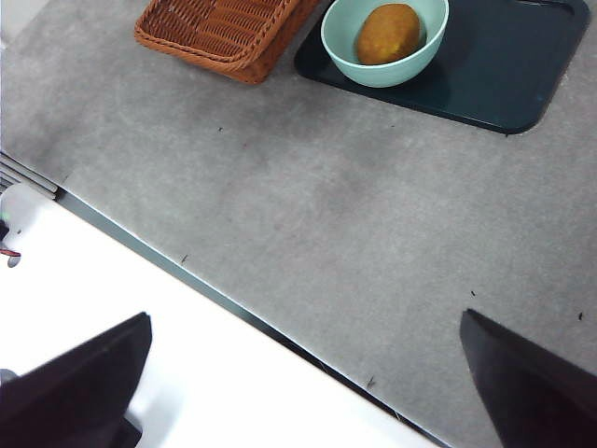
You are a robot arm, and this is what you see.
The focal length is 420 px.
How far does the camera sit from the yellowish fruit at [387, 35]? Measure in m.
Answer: 0.405
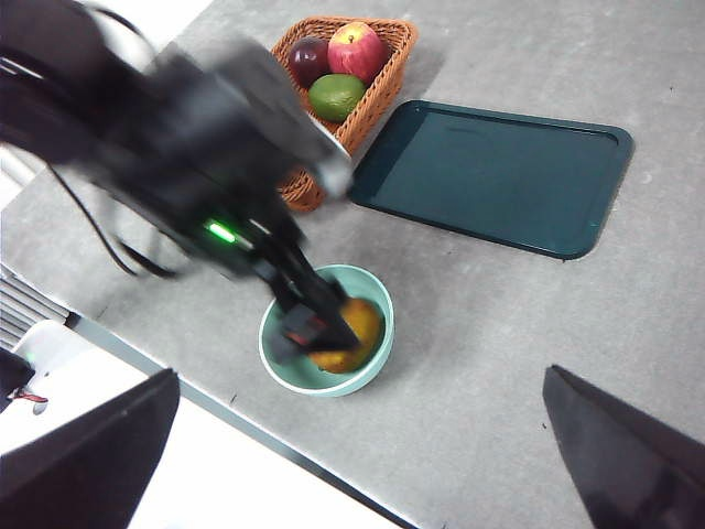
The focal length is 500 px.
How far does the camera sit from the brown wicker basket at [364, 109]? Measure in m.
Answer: 0.549
